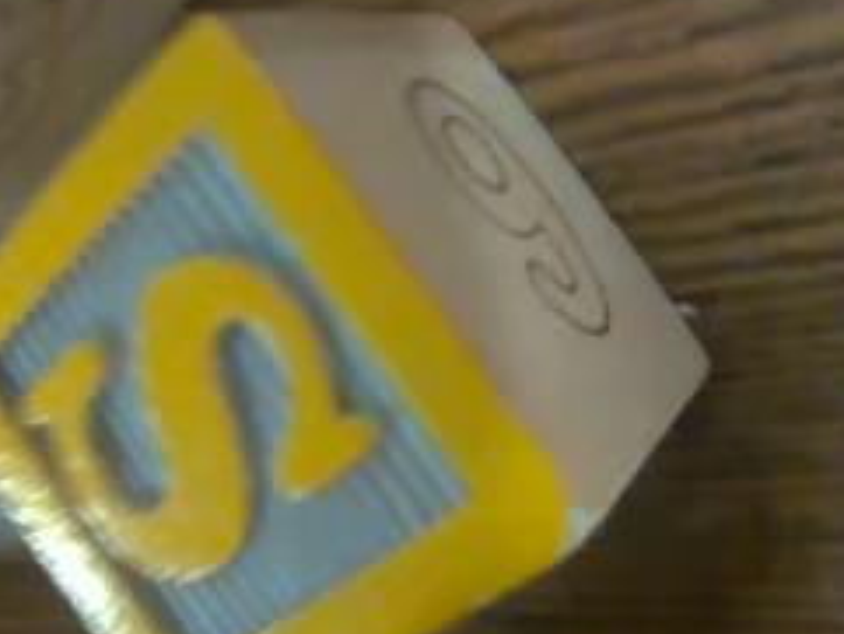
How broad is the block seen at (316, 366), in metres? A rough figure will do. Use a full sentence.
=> The block seen at (316, 366) is approximately 0.04 m in width.
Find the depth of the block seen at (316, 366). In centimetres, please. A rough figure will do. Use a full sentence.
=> The distance from the camera to the block seen at (316, 366) is 6 cm.
